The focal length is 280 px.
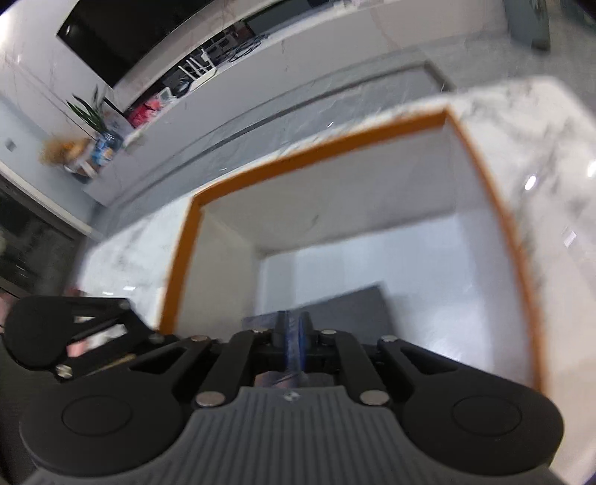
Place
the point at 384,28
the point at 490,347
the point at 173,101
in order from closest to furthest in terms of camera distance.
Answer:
the point at 490,347
the point at 384,28
the point at 173,101

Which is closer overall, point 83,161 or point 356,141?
point 356,141

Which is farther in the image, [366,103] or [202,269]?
[366,103]

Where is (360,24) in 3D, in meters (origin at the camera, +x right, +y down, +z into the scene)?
(0.313, -1.095, 0.982)

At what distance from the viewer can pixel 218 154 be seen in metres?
1.382

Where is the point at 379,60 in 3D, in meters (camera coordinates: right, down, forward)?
(0.426, -0.959, 1.114)

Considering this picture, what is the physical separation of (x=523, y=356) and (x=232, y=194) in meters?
0.230

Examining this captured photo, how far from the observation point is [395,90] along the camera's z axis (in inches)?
37.55

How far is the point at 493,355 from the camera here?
0.151 meters

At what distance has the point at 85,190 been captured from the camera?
2042mm

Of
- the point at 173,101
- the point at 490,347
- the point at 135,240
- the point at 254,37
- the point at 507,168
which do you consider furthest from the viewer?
the point at 173,101

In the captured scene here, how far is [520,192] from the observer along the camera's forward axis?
191 mm

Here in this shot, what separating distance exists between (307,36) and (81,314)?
145.1 centimetres

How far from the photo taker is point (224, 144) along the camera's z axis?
55.42 inches

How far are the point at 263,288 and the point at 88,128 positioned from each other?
2447mm

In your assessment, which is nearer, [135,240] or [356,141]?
[356,141]

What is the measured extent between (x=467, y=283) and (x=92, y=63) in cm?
214.9

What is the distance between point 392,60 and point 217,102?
99.2 centimetres

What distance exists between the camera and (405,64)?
3.316ft

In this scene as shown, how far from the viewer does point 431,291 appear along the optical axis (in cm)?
19.8

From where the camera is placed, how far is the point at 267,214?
239 millimetres

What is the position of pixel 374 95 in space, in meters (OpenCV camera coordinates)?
(0.331, -0.655, 1.002)

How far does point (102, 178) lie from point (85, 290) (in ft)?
6.155
